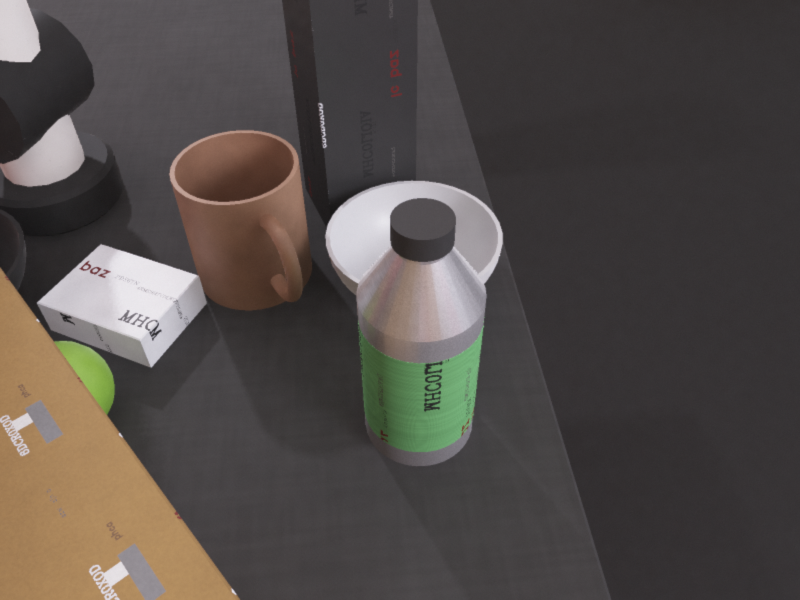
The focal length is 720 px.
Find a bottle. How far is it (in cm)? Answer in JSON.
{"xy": [420, 338], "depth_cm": 33.5}
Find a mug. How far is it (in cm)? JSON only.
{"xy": [248, 225], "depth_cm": 44.8}
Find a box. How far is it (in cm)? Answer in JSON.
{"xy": [124, 304], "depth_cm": 46.7}
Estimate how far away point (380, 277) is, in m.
0.340
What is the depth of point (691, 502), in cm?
108.3
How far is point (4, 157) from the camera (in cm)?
51.0
